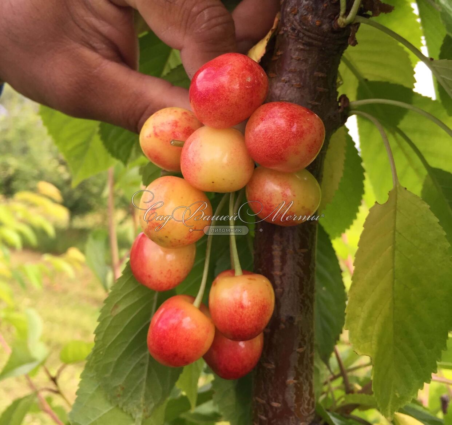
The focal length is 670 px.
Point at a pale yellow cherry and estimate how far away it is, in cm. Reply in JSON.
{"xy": [216, 160], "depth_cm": 21.4}
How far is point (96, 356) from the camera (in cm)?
26.8
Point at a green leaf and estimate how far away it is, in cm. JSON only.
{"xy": [131, 350], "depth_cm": 27.0}
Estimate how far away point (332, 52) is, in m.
0.232
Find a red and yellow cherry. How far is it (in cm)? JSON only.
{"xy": [228, 90], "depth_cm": 21.2}
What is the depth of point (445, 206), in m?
0.281
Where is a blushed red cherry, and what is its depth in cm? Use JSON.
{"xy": [284, 136], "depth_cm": 20.9}
